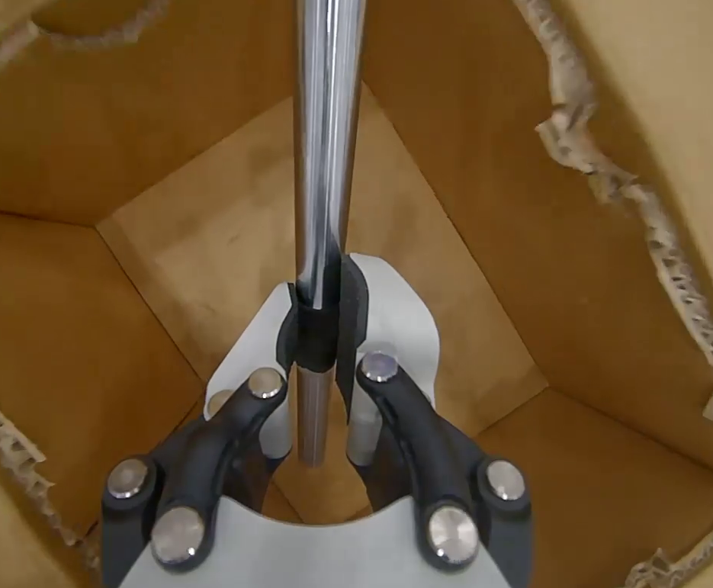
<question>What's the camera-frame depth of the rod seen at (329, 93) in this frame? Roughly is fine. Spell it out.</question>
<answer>Nine centimetres.</answer>
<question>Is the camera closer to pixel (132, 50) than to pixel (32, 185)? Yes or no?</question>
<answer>Yes.</answer>
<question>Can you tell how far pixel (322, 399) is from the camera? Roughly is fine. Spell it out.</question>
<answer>Sixteen centimetres.</answer>
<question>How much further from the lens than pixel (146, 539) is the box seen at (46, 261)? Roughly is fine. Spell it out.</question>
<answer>Thirteen centimetres.</answer>
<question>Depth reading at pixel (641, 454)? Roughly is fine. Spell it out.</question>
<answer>Twenty-one centimetres.</answer>
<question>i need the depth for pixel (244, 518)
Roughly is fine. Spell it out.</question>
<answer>Six centimetres.</answer>
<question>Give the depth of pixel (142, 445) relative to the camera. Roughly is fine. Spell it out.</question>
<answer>Nineteen centimetres.</answer>
